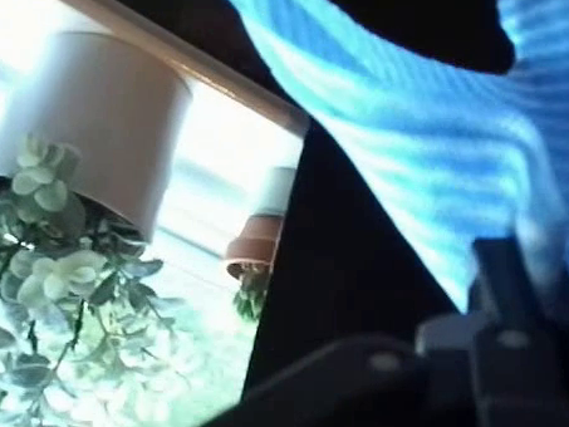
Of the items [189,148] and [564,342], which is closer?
[564,342]

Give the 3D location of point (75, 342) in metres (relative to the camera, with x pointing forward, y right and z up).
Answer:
(0.433, -0.096, -0.060)

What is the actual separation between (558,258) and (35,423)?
34.4 cm

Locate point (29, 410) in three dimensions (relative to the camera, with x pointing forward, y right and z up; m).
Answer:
(0.437, -0.118, -0.091)

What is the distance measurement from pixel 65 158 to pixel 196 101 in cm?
12.3

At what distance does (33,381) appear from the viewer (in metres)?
0.43

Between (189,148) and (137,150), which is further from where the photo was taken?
(189,148)

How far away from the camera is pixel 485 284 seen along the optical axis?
14.8cm

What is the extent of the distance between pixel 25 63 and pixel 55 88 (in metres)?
0.07

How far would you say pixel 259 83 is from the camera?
55.0cm

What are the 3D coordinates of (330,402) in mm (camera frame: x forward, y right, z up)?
(111, 6, -23)

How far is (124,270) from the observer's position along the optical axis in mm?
436

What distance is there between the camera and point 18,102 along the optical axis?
472 millimetres

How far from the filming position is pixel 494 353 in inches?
4.79

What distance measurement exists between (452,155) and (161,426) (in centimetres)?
35.0

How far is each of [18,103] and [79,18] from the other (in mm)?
55

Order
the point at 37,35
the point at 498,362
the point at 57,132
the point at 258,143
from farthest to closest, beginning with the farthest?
the point at 258,143 → the point at 37,35 → the point at 57,132 → the point at 498,362

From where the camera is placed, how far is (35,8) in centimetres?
48.2

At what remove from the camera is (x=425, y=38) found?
0.53 meters

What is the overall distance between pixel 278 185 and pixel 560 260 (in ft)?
1.32

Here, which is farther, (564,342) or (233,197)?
(233,197)

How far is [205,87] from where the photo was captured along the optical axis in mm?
517

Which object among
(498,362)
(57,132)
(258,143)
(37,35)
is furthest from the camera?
(258,143)
